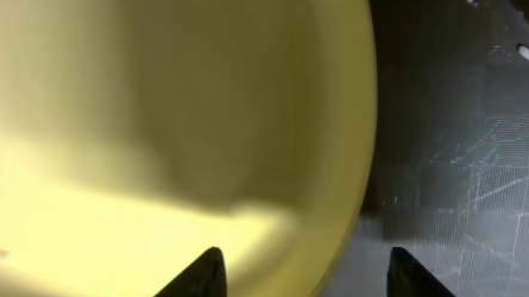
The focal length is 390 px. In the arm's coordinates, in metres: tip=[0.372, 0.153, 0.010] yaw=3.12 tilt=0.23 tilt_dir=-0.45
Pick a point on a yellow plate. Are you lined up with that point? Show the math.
Yellow plate: at (151, 54)
Spot straight below the gripper: (303, 276)
Offset right in the picture ≈ -0.044 m
Offset up in the picture ≈ 0.052 m
Picture right, in the arm's axes = (cos(yaw), sin(yaw)) = (cos(3.12), sin(3.12)) = (-1.000, 0.022)
Picture up, in the arm's axes = (-sin(yaw), cos(yaw)) = (-0.022, -1.000)
Move = offset right × picture right + offset up × picture up = -0.044 × (-1.000, 0.022) + 0.052 × (-0.022, -1.000) = (0.043, -0.053) m
Target = tip + move = (0.372, 0.153) + (0.043, -0.053) = (0.415, 0.100) m
Length of the move = √(0.043² + (-0.053)²) = 0.068 m
Lined up (within 0.02 m)? 0.068 ≥ 0.02, so no
